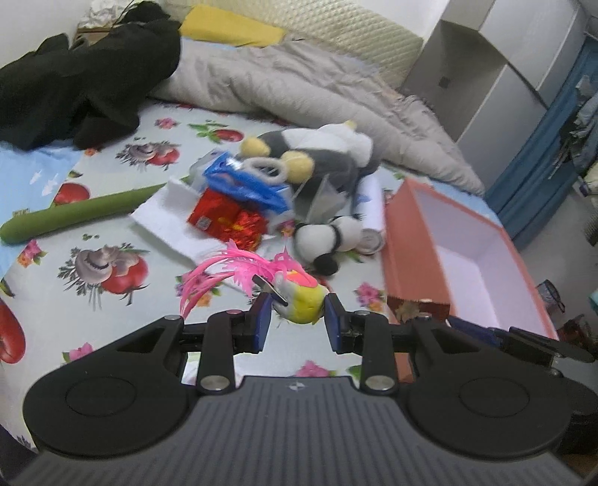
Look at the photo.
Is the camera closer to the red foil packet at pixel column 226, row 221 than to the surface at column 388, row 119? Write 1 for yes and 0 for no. 1
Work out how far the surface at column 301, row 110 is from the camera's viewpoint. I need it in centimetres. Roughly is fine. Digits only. 67
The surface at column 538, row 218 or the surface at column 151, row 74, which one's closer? surface at column 151, row 74
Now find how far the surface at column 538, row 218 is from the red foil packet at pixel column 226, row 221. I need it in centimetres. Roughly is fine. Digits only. 249
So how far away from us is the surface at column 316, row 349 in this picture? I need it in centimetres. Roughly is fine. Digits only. 32
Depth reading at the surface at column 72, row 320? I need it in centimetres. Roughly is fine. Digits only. 22
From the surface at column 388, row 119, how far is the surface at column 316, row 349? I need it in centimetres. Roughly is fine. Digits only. 88
